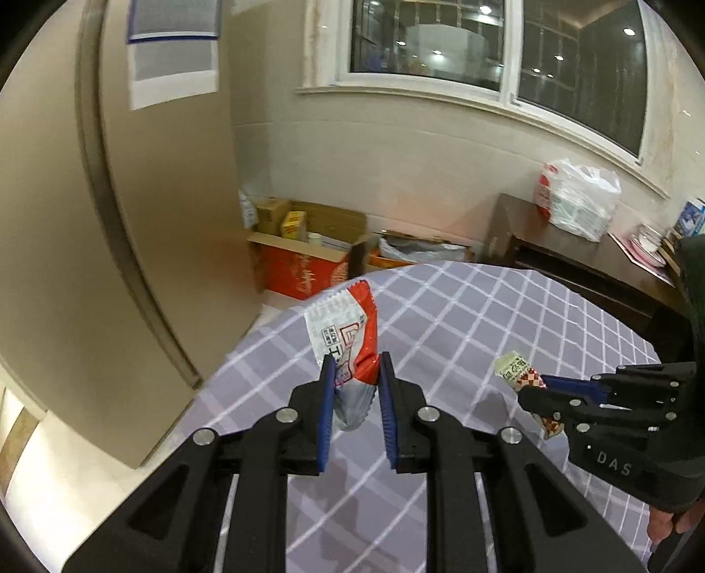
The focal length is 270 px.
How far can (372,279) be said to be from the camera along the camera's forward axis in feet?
0.95

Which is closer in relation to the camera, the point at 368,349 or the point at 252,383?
the point at 368,349

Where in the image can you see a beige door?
(129,220)

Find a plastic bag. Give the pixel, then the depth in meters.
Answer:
[578, 196], 0.568 meters

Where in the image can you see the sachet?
(519, 371)

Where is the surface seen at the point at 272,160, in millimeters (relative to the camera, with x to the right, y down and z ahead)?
(-374, -592, 1146)

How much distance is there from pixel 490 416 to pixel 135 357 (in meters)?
0.81

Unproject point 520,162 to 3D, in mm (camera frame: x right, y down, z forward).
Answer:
(597, -445, 766)

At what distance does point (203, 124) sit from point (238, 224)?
0.39 meters

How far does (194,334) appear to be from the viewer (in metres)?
0.79

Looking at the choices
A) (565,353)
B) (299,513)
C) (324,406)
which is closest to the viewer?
(324,406)

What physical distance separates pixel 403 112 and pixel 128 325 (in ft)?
3.61

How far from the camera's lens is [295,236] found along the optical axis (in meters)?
1.10

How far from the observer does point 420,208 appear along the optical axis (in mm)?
1034

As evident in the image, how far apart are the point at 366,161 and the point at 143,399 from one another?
3.790ft

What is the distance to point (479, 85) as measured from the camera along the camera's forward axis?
2.518 ft

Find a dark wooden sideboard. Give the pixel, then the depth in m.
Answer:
(565, 250), 0.528 m

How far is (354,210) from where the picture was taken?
115.5cm

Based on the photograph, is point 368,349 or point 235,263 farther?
point 235,263

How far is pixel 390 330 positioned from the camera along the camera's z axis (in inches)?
9.25

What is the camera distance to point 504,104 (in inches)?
28.33

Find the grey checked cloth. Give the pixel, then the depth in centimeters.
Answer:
(462,316), 25.1 centimeters
